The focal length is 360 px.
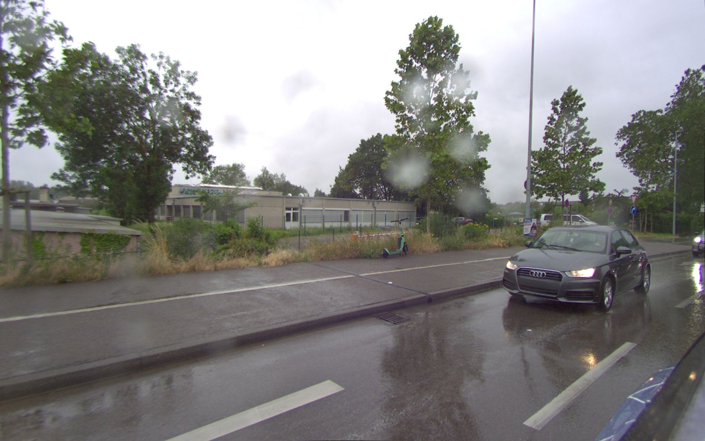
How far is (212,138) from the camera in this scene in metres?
32.8

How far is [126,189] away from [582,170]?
3068cm

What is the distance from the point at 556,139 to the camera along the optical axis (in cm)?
2217

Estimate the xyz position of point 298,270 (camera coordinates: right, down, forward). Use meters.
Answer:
(-1.12, 1.19, 8.31)

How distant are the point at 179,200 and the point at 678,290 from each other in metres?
62.8

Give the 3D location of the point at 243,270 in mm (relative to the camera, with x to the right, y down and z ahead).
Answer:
(-2325, 1162, 8140)

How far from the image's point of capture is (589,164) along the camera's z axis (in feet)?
65.9

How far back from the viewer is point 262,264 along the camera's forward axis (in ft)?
28.8

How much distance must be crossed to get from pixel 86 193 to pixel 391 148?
87.1ft

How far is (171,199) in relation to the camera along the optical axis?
63.5 m

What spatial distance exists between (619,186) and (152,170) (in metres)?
83.6

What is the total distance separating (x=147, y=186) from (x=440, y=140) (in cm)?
2477

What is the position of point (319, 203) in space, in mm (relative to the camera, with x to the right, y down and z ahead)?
(-3750, -1651, 47666)

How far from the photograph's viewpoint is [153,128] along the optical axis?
29.6m

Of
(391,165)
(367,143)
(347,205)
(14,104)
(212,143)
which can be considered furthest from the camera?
(367,143)

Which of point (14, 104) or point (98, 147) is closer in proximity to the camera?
point (14, 104)

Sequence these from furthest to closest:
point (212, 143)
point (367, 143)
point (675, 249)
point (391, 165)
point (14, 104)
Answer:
point (367, 143) > point (212, 143) > point (675, 249) > point (391, 165) > point (14, 104)

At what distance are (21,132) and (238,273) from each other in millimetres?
4893

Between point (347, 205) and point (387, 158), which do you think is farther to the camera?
point (347, 205)

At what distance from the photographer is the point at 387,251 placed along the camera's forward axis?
437 inches

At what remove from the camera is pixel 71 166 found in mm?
25418

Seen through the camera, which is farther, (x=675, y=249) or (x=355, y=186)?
(x=355, y=186)

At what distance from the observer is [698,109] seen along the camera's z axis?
35131 mm
